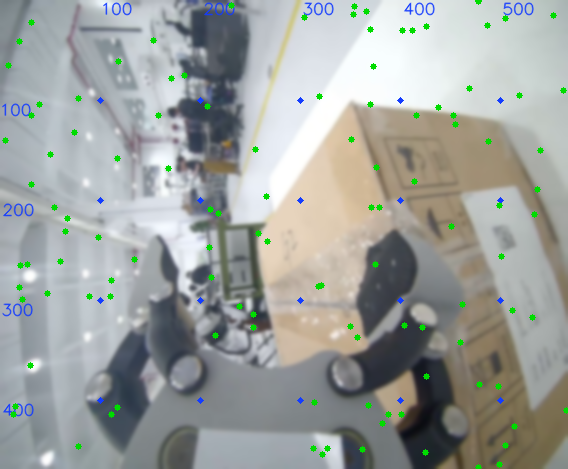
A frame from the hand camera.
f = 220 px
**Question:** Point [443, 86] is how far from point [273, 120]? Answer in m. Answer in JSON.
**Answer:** {"estimate_m": 2.70}

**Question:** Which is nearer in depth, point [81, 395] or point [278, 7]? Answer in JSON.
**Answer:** {"estimate": "point [278, 7]"}

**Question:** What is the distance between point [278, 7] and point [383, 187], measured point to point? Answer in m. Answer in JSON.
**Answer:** {"estimate_m": 3.13}

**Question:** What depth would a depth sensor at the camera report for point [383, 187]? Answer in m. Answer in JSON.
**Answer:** {"estimate_m": 0.11}

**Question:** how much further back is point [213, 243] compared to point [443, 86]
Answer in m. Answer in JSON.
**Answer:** {"estimate_m": 1.83}

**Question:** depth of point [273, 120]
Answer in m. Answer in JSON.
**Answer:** {"estimate_m": 2.58}

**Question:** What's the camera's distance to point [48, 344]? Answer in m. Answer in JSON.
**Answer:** {"estimate_m": 4.06}

